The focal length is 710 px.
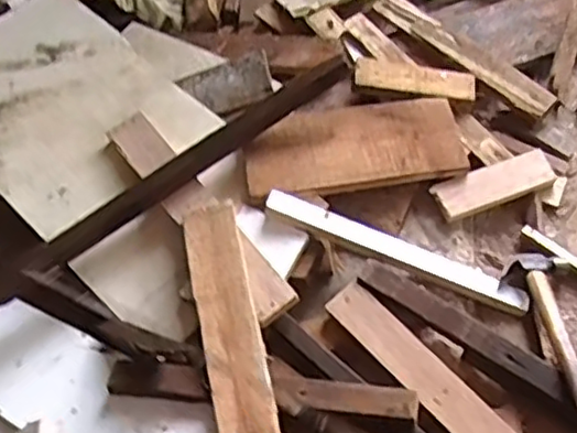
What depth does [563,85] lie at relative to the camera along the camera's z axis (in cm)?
98.8

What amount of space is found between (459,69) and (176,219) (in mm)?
453

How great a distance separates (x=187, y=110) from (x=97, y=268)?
0.242m

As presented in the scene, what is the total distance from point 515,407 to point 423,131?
37.2 cm

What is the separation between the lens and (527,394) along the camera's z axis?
0.775 m

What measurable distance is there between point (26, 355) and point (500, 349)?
0.540m

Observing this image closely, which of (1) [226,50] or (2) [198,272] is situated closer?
(2) [198,272]

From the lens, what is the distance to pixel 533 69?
3.292ft

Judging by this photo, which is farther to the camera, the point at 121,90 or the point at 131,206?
the point at 121,90

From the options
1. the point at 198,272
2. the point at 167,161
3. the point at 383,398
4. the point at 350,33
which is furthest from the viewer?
the point at 350,33

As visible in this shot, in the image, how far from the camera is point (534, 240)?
88.2 centimetres

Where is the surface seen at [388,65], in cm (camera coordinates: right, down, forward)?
(14.4, -21.8, 101.2)

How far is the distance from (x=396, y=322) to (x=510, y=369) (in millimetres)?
137

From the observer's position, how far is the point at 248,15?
1144 millimetres

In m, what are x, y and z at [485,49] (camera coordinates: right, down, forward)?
(0.285, -0.244, 1.002)

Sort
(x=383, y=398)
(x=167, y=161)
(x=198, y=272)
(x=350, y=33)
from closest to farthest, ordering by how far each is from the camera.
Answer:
1. (x=383, y=398)
2. (x=198, y=272)
3. (x=167, y=161)
4. (x=350, y=33)

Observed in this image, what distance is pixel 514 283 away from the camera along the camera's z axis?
84.3cm

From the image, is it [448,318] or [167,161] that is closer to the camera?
[448,318]

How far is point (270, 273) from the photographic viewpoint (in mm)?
812

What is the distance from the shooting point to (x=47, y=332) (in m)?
0.865

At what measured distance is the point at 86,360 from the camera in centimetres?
83.5

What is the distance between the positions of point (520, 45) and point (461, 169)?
25.5cm

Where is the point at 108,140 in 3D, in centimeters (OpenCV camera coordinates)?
(-22.8, -9.8, 94.4)
